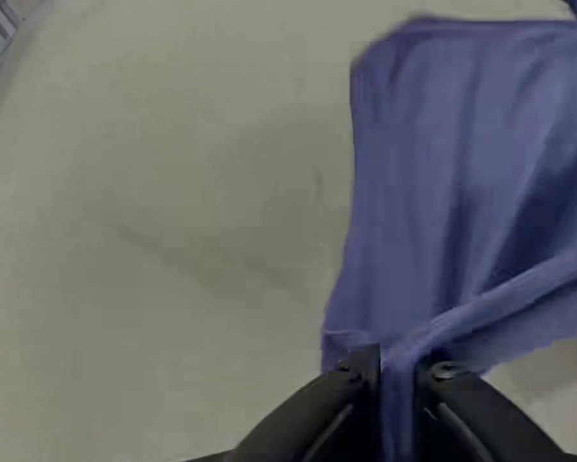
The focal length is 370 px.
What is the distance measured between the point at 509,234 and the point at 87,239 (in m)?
0.395

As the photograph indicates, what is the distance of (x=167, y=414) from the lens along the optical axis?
279 mm

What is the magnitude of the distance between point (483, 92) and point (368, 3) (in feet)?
0.737

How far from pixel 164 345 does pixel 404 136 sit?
0.840 feet

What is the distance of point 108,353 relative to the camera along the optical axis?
315 millimetres

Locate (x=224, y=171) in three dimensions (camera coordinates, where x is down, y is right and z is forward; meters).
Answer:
(-0.054, -0.061, 0.340)

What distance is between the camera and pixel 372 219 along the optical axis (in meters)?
0.235

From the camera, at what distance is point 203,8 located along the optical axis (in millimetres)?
469

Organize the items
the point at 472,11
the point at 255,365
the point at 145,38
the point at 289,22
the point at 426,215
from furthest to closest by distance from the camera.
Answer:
the point at 145,38
the point at 289,22
the point at 472,11
the point at 255,365
the point at 426,215

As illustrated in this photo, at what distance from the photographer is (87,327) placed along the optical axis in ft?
1.094

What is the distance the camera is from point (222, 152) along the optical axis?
13.75 inches

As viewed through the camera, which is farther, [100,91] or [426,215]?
[100,91]

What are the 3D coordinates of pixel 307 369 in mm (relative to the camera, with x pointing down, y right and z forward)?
(100, 10, 256)

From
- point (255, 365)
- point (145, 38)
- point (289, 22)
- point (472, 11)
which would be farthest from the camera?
point (145, 38)

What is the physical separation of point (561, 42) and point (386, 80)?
17.1 centimetres

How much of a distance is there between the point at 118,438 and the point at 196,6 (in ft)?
1.785

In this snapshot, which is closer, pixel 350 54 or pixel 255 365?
pixel 255 365

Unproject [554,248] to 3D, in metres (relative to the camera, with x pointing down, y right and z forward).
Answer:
(0.015, 0.158, 0.180)

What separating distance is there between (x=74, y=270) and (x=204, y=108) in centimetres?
22.3

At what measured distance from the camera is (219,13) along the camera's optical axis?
45.1 centimetres

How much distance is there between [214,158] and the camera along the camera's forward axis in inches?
13.77

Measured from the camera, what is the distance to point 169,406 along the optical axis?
28.0 centimetres
